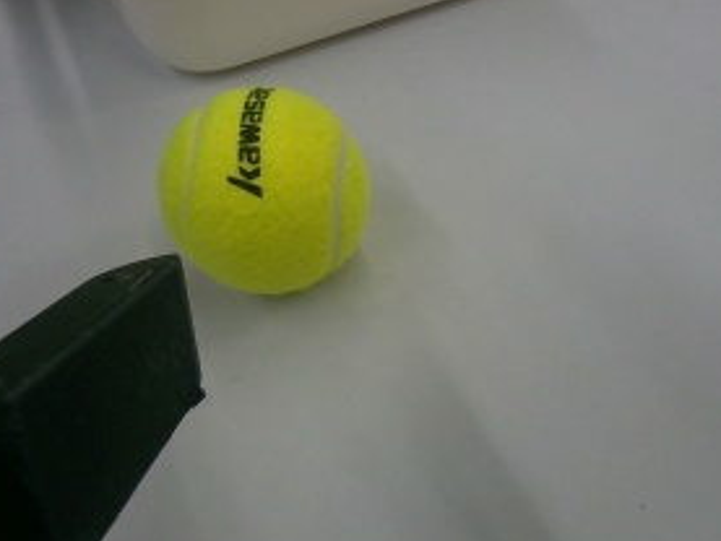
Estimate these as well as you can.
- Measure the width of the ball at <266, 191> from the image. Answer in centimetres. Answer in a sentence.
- The ball at <266, 191> has a width of 6.1 cm.
